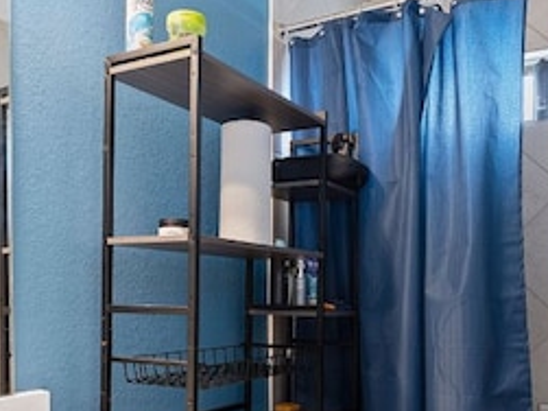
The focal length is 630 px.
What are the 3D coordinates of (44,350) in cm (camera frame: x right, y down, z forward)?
(-45, 29, 120)

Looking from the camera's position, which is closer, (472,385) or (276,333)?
(472,385)

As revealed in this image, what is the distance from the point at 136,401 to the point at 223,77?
74cm

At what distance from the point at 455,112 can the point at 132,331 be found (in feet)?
3.39

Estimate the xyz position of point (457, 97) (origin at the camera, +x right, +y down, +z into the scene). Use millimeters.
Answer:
(497, -278, 1772)

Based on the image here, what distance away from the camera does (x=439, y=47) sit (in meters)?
1.82

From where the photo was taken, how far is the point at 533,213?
229 cm

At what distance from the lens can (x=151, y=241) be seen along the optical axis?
1.23 m

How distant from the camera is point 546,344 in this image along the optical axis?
7.21 ft

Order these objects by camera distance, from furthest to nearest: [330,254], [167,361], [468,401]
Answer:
1. [330,254]
2. [468,401]
3. [167,361]

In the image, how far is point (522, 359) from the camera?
1604 millimetres

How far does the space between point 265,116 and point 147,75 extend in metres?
0.44

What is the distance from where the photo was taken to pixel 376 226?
1.83 m

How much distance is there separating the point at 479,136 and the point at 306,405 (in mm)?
908

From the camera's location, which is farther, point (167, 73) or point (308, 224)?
point (308, 224)

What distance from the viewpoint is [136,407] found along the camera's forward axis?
1386mm

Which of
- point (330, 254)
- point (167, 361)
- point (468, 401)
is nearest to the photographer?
point (167, 361)

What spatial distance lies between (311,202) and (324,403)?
1.96ft

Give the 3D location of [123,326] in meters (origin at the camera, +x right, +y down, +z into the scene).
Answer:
(-0.33, 0.27, 1.38)

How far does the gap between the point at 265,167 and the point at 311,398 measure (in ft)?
2.54

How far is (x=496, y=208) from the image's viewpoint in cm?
169

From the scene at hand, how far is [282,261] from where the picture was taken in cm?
184

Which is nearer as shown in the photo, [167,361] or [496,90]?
[167,361]
